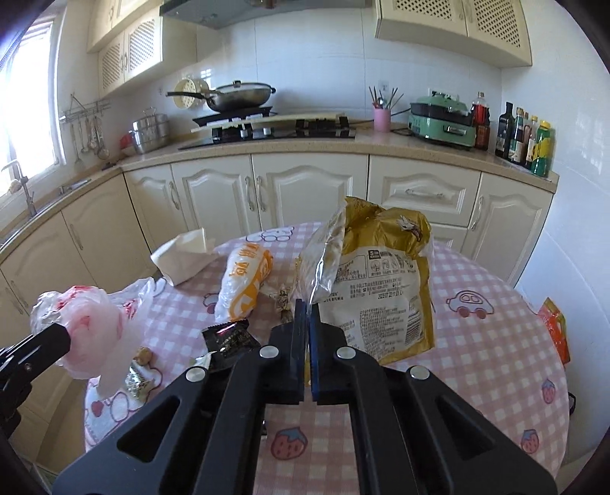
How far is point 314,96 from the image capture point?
108.9 centimetres

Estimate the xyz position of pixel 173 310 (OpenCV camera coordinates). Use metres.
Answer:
(-0.166, 0.080, 0.258)

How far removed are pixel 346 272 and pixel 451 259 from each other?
0.887 ft

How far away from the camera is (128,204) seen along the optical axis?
40.95 inches

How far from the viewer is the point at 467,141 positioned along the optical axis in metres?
0.67

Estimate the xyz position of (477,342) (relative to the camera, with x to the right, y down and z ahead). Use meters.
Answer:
(0.191, 0.105, 0.192)

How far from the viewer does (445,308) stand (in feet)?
0.79

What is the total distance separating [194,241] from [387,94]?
1217 mm

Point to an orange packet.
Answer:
(555, 328)

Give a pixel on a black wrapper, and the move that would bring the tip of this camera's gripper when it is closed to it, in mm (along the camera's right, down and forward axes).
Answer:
[228,337], offset (-75, 52, 82)

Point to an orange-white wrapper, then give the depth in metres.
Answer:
(243, 282), 0.225 metres

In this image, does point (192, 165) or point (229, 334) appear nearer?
point (229, 334)

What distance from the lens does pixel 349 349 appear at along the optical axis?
81 millimetres

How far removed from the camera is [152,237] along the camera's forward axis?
1184 millimetres

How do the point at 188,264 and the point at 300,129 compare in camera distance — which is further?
the point at 300,129

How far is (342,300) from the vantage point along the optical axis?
0.407 feet

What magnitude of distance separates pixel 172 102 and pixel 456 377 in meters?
1.91

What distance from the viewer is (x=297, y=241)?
1.220 ft

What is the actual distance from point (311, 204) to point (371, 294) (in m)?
0.74

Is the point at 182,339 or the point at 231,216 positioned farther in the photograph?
the point at 231,216

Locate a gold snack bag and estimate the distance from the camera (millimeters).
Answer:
(381,289), 130 millimeters
